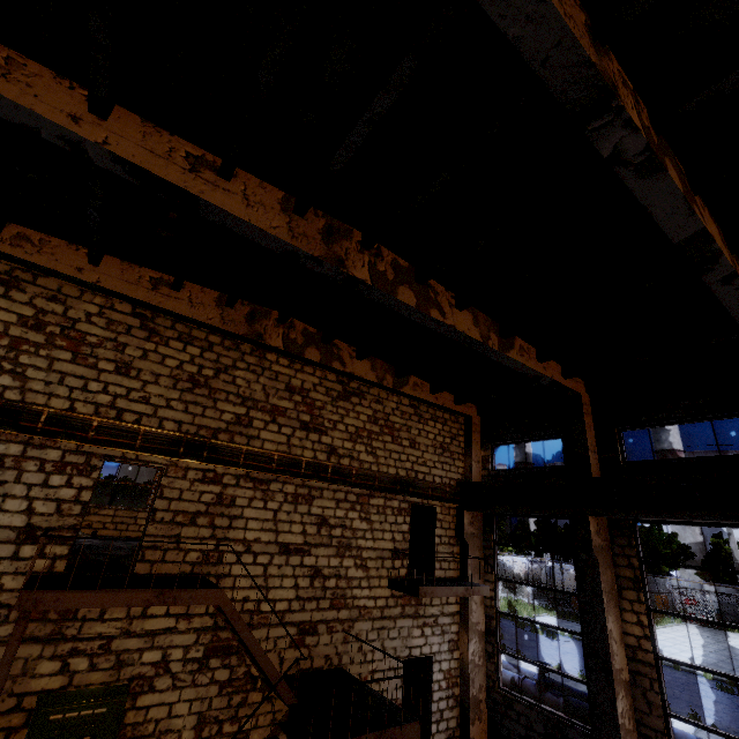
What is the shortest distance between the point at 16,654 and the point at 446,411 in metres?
12.8

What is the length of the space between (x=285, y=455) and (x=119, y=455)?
3853 millimetres

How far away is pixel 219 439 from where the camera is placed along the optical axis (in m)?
9.41

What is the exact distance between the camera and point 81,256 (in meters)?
8.31

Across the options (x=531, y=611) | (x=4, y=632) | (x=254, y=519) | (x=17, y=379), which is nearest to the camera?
(x=4, y=632)

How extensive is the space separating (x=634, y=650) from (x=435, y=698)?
5747mm

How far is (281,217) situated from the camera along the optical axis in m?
6.52

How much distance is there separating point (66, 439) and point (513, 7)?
9.83m

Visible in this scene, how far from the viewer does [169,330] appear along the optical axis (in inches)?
369

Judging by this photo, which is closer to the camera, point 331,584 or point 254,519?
point 254,519

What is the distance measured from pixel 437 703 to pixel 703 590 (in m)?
42.1

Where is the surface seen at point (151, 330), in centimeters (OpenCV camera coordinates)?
(-538, -96, 913)

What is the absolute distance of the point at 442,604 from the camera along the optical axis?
12141 millimetres

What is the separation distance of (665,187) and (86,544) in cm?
1670

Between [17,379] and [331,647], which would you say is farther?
[331,647]

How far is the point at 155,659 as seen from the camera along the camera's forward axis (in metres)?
7.56

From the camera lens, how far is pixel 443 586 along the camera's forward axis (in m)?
10.7

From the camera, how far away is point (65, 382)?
788 centimetres

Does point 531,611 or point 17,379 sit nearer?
point 17,379

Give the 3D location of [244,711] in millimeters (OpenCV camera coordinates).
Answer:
(-2784, 7608, 8211)

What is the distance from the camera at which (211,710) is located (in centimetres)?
788

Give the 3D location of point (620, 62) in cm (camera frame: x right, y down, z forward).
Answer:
(309, -377, 454)

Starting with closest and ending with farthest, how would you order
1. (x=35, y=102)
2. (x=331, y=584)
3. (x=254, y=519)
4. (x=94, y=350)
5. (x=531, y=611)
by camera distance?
1. (x=35, y=102)
2. (x=94, y=350)
3. (x=254, y=519)
4. (x=331, y=584)
5. (x=531, y=611)
